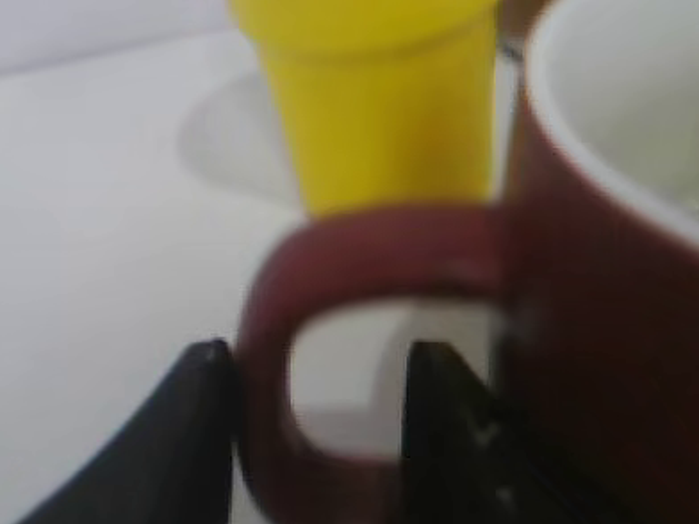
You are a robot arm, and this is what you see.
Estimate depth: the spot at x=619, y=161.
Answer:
I'd estimate 121 mm.
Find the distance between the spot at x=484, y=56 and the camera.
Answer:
Roughly 183 mm.
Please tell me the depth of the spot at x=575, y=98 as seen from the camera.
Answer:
It's about 111 mm away.
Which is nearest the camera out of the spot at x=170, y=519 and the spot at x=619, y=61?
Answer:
The spot at x=170, y=519 is nearer.
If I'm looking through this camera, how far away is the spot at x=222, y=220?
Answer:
The camera is 217 mm from the spot at x=222, y=220.
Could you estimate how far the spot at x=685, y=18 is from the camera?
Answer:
It's 112 mm away.
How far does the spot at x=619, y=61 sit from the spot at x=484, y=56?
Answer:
Somewhere around 72 mm.
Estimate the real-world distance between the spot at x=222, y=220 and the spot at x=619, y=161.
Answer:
118 mm or so.
